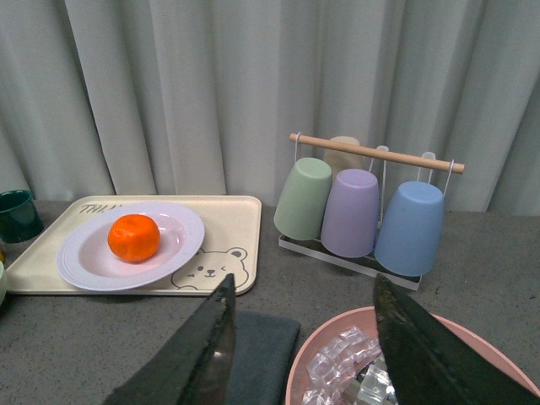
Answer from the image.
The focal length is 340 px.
What forward advance puts the fingertips level with the cup rack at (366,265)? Round it.
Answer:
0.32m
can u tell if the cup rack is left or right of gripper
Answer:
Right
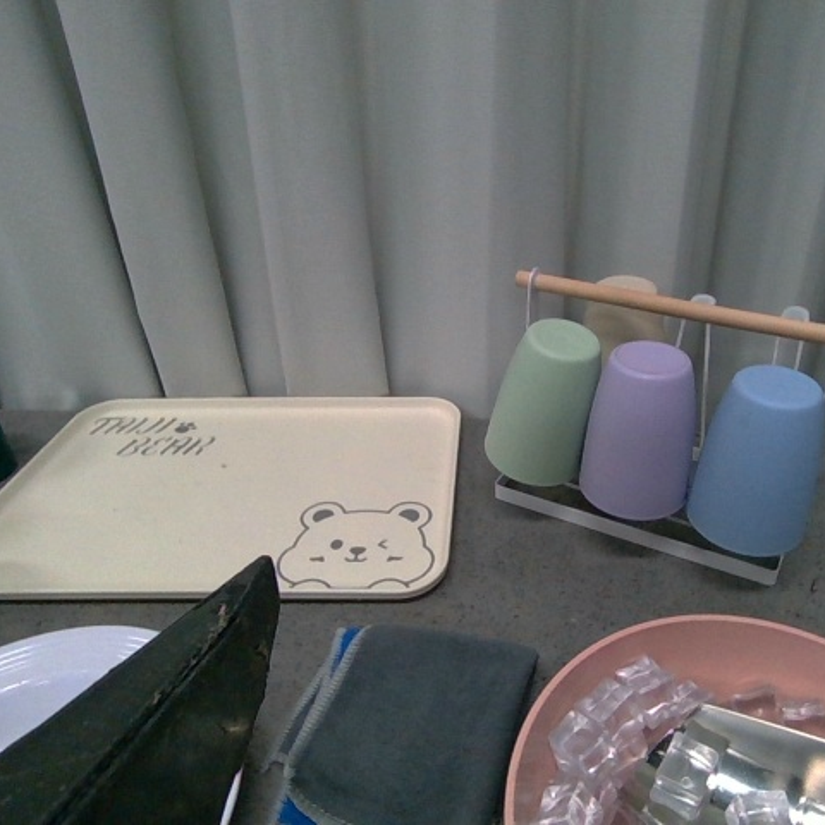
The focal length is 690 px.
What forward advance puts the fingertips level with the plate at (4,691)? Round it.
Answer:
0.19m
can u tell if the cup rack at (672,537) is left or right of gripper
Answer:
Right
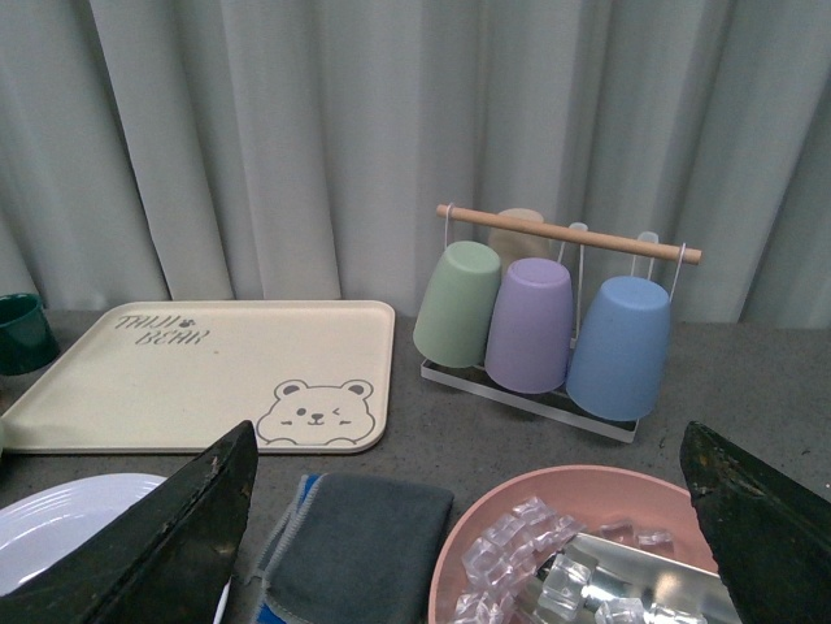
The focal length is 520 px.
What forward advance puts the fingertips level with the plate at (49,523)? Round it.
Answer:
0.19m
can u tell if the plate at (49,523) is left or right of gripper
Answer:
Left
